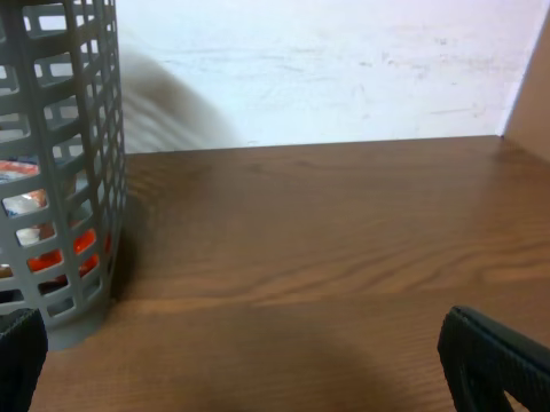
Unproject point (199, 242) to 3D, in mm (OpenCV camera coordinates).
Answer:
(-83, 39, 403)

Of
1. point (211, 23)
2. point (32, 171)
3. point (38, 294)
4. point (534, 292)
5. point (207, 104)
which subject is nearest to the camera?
point (32, 171)

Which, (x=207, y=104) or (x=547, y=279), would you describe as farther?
(x=207, y=104)

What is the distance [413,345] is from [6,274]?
0.298 metres

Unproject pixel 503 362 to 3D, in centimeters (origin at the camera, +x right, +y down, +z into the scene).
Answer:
(4.4, 3.0, 7.5)

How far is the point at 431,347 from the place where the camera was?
30.3 cm

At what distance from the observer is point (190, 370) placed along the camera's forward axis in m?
0.272

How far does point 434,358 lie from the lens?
294 mm

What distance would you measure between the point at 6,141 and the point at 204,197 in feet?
1.038

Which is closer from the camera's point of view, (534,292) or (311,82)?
(534,292)

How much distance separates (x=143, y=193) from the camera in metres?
0.484

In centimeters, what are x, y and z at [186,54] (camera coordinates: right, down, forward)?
(-13.0, -22.2, 53.2)

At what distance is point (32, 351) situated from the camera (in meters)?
0.084

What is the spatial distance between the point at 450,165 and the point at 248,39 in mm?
360

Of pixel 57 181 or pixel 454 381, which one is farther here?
pixel 57 181

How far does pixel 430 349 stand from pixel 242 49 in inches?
17.82

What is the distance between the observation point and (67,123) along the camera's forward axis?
194 millimetres

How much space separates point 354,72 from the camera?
0.593 metres

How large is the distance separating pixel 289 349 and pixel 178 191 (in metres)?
0.279

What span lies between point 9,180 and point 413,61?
58.8cm

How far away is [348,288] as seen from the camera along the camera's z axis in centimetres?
35.4

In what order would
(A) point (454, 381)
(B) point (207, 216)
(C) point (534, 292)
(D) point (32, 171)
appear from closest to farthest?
(A) point (454, 381), (D) point (32, 171), (C) point (534, 292), (B) point (207, 216)

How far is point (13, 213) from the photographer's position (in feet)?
0.652
